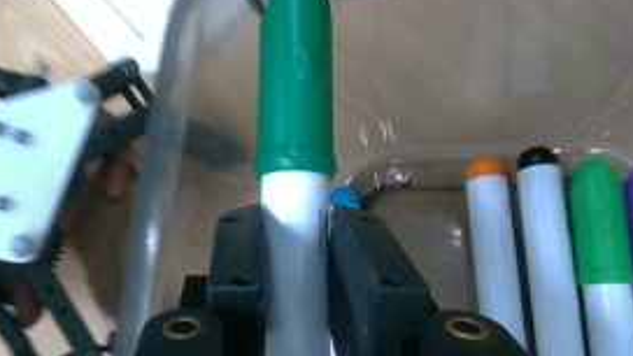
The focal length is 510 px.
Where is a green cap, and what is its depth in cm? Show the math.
Pixel: (296, 75)
Endpoints: (259, 72), (331, 72)
Apparent size = 331 - 259 = 72 px
Actual size ~ 1.5 cm
Distance from the camera = focal length * actual size / apparent size = 510 * 1.5 / 72 = 10.6 cm
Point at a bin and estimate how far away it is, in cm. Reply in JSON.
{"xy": [159, 222], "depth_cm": 12.0}
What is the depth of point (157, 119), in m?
0.126
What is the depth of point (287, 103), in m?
0.100
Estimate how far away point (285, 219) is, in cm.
9.7
